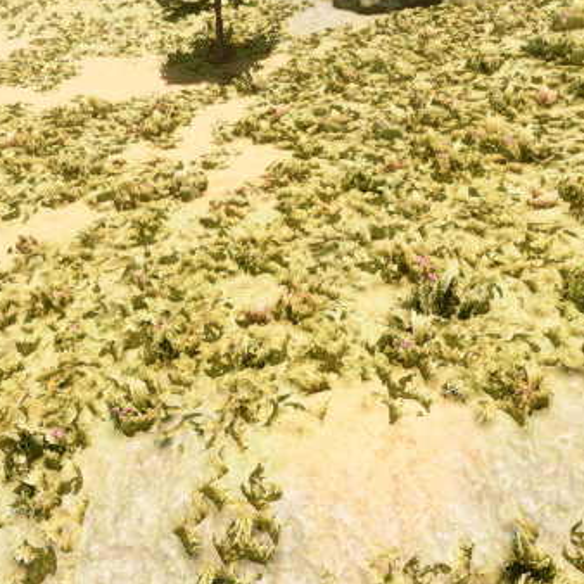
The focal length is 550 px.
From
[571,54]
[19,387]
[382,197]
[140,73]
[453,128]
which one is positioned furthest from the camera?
[140,73]

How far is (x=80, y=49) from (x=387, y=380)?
16760 mm

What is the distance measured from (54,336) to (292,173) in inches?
170

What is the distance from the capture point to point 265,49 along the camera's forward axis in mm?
15592

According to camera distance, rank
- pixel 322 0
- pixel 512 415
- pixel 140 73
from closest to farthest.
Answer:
pixel 512 415 → pixel 140 73 → pixel 322 0

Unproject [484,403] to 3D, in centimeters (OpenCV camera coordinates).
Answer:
(160, 92, 481)

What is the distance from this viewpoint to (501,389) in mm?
4861

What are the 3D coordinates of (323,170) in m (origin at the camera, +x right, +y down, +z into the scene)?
(0.51, -2.04, 9.07)

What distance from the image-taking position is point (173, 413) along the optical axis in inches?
208

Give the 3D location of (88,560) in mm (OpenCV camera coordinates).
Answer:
(-1700, 2217, 4679)

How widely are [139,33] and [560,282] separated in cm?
1687

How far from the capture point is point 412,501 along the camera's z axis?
4460 millimetres

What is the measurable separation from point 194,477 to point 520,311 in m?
3.48

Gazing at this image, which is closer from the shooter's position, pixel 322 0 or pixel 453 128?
pixel 453 128

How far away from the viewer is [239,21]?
1750cm

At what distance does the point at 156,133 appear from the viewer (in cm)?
1148

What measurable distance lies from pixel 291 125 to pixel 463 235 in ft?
17.8

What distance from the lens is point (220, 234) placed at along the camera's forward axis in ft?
25.1

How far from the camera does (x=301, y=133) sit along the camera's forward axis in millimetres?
10677

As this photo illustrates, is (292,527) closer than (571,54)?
Yes

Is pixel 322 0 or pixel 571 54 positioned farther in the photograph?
pixel 322 0

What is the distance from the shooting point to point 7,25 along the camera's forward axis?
65.0ft

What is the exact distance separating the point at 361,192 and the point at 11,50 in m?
15.7
